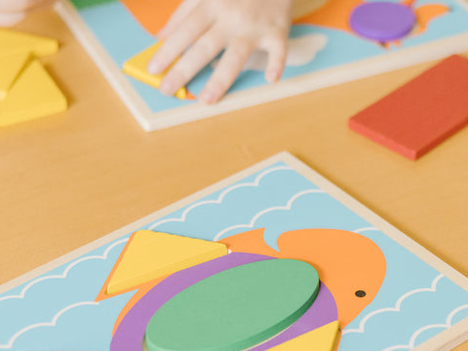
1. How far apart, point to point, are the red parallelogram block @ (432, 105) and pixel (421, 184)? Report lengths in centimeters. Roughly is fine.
7 centimetres
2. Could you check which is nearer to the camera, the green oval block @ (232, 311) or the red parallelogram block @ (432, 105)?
the green oval block
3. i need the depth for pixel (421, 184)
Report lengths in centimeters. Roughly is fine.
71 centimetres
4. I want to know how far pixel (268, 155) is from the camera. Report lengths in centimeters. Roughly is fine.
73 centimetres
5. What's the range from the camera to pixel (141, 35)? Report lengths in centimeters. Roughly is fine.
82 centimetres
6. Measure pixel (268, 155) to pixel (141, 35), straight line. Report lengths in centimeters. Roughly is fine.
14 centimetres
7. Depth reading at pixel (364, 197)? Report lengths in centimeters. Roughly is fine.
70 centimetres
